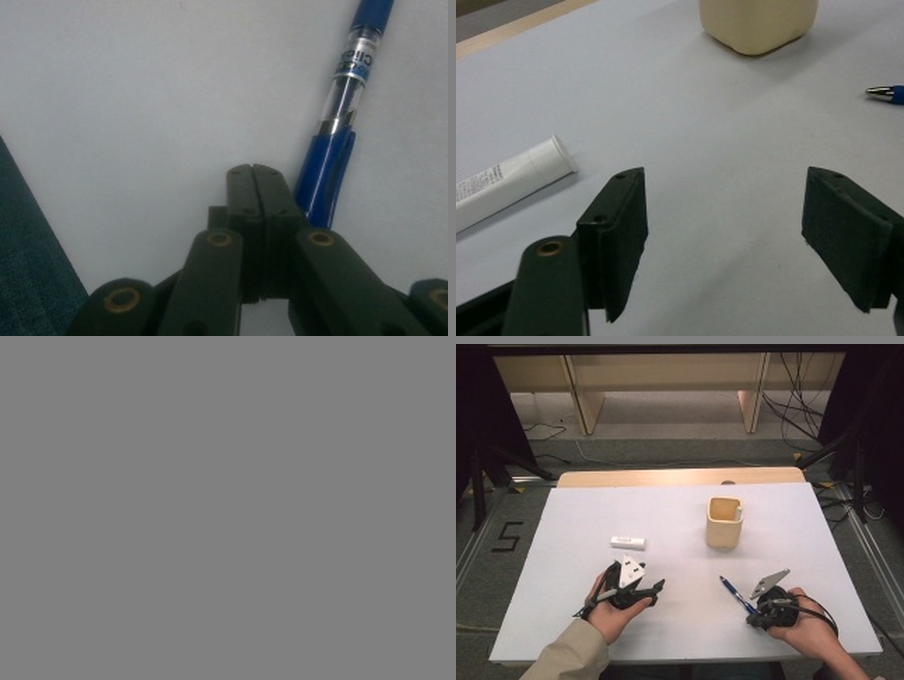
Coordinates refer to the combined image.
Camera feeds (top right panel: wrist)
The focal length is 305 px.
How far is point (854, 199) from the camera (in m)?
0.079
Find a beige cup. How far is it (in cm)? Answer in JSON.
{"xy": [759, 24], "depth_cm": 22.9}
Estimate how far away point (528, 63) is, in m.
0.290
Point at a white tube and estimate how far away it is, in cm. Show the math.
Location: (489, 189)
Opposite edges: (479, 173), (497, 211)
Apparent span = √((497 − 479)² + (211 − 173)²) = 42 px
Real span ≈ 2.4 cm
Distance from the camera = focal length × real span / apparent span = 305 × 2.4 / 42 = 17.4 cm
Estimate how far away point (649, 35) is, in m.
0.300
